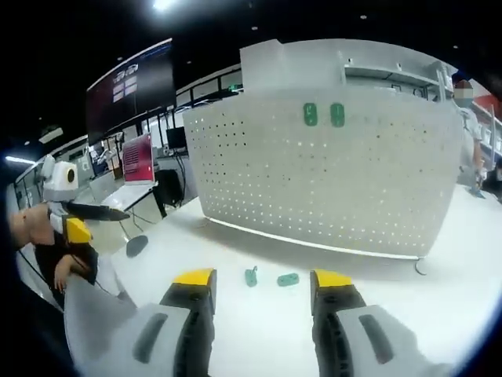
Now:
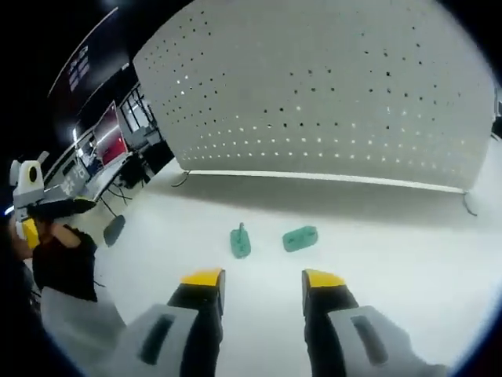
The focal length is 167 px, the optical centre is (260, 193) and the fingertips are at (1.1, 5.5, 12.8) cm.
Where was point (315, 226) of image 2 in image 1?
[299, 273]
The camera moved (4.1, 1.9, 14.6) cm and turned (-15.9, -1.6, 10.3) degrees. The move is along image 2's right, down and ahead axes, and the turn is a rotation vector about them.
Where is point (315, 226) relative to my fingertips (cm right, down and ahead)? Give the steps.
In image 1: (299, 273)
Lens distortion: too large to triangulate
Estimated depth ≈ 21.2 cm
Right of the camera ≈ 7.3 cm
Down from the camera ≈ 4.5 cm
Offset = (right, down, depth) − fingertips = (7.3, 4.5, 21.2) − (1.1, 5.5, 12.8) = (6.2, -1.0, 8.4) cm
Between the fingers? no
